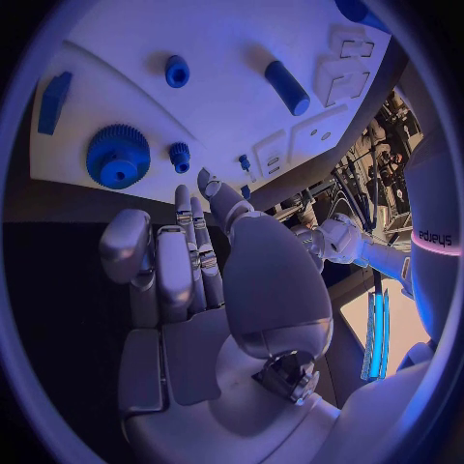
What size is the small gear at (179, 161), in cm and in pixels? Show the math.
Physical size ≈ 2.9 cm
Edges: (179, 142), (179, 173)
Size in pixels = 173 - 142 = 31 px
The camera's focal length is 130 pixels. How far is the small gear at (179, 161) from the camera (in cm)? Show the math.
Depth = focal length × physical size / size in pixels = 130 × 2.9 / 31 = 12.2 cm
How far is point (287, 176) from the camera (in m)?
0.358
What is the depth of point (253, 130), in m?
0.148
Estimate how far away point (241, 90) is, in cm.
9.0
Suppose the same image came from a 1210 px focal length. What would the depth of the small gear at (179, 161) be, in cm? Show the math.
Depth = focal length × physical size / size in pixels = 1210 × 2.9 / 31 = 113.2 cm
